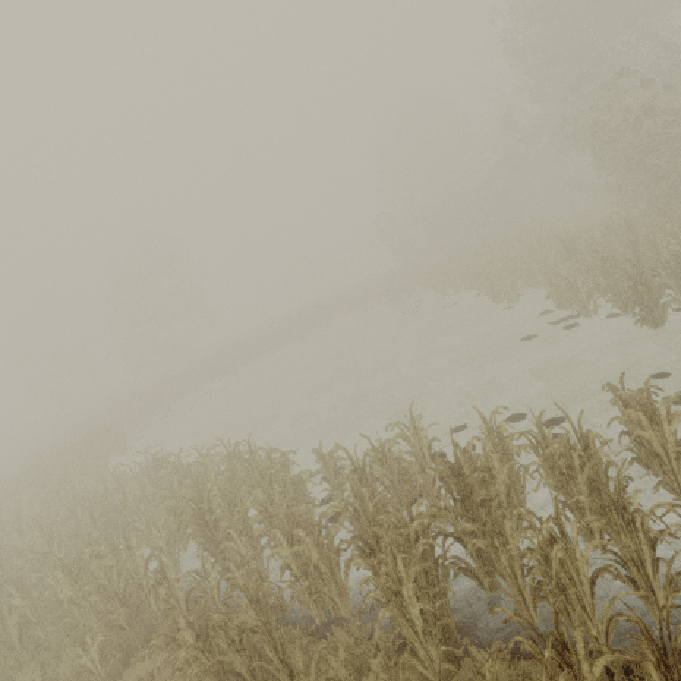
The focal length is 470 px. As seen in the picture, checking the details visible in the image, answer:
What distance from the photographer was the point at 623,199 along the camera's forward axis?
20.1m

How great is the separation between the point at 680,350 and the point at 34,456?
29951mm

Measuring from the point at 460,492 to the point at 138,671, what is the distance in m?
5.53

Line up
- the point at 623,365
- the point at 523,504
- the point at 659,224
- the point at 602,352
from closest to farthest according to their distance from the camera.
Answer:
the point at 523,504 → the point at 623,365 → the point at 602,352 → the point at 659,224

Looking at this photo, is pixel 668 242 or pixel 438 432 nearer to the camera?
pixel 438 432

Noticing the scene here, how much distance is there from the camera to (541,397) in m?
12.0

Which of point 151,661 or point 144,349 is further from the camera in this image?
point 144,349

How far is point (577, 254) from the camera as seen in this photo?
58.4ft

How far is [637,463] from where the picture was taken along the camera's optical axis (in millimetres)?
7448

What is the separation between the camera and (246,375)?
103 ft

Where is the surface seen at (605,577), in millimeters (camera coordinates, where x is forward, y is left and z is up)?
(6307, -3377, -2973)

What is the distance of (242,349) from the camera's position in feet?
110

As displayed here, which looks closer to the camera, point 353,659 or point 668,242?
point 353,659

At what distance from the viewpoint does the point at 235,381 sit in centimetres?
3116

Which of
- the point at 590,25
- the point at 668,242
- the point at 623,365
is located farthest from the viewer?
the point at 590,25

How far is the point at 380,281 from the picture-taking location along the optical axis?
33938 millimetres

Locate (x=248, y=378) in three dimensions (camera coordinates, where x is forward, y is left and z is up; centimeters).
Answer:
(3029, 586, -224)

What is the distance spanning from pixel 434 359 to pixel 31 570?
13.7m
